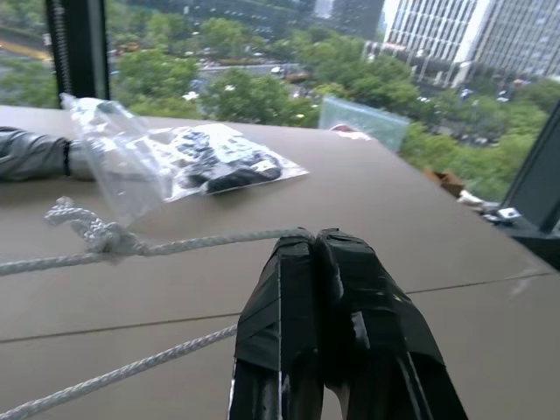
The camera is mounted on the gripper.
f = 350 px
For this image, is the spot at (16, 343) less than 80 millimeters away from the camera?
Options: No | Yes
No
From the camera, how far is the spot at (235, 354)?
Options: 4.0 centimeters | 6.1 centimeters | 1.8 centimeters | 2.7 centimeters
6.1 centimeters
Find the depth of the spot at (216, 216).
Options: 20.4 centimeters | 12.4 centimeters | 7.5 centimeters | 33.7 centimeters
33.7 centimeters
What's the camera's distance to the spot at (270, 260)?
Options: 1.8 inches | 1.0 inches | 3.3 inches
3.3 inches
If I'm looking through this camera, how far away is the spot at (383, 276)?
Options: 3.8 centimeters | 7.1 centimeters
7.1 centimeters
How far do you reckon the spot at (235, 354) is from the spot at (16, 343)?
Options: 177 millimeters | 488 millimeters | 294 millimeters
177 millimeters
